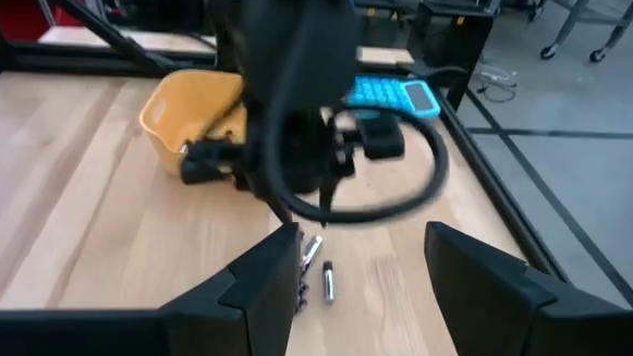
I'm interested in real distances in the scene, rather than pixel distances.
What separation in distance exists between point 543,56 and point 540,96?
863 mm

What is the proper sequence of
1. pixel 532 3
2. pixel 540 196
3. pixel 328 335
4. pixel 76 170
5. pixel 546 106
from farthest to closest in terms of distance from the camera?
pixel 532 3, pixel 546 106, pixel 540 196, pixel 76 170, pixel 328 335

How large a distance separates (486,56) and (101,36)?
3.237 m

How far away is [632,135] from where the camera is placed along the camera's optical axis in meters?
2.297

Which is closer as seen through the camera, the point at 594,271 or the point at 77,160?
the point at 77,160

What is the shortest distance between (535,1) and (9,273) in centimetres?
503.2

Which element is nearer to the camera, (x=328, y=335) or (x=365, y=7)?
(x=328, y=335)

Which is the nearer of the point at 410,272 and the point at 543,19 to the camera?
the point at 410,272

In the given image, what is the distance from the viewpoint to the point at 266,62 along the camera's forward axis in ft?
0.557

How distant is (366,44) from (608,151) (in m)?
1.671

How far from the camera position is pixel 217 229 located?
39.7 cm

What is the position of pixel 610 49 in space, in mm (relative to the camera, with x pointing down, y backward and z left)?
(-1228, -3251, -2811)

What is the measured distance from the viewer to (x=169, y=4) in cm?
268.2

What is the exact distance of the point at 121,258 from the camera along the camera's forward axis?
360 mm

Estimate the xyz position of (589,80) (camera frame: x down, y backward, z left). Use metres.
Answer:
(-0.836, -2.911, -2.333)

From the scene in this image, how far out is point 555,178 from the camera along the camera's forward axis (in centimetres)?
188.6

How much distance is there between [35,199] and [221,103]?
246mm

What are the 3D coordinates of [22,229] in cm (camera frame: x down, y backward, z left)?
(5.3, -37.4, 30.4)

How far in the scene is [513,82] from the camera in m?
2.736

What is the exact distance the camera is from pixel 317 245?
0.385 m

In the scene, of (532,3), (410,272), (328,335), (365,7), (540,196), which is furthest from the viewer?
(532,3)

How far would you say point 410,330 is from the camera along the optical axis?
331 millimetres

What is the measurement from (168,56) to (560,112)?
269.1cm
